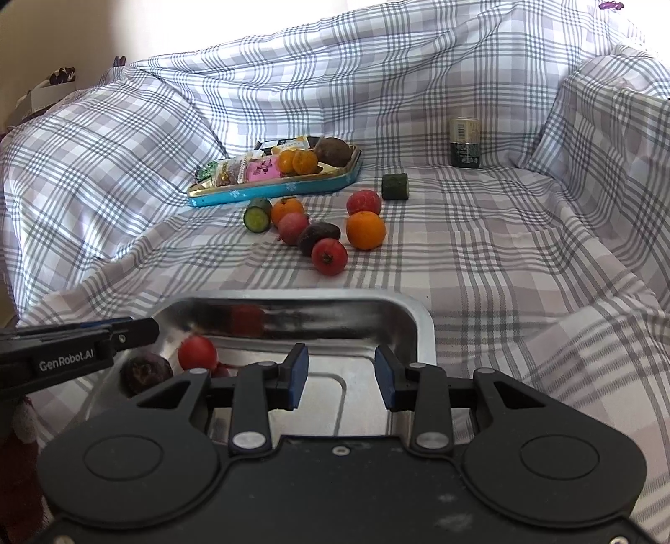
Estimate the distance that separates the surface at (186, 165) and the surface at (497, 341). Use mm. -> approximately 637 millimetres
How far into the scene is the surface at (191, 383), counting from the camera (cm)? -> approximately 7.6 centimetres
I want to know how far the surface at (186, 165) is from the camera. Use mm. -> approximately 572 millimetres
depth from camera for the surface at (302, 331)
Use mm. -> approximately 257 millimetres
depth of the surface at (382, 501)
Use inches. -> approximately 1.6 inches
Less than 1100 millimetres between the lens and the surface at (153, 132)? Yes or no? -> yes
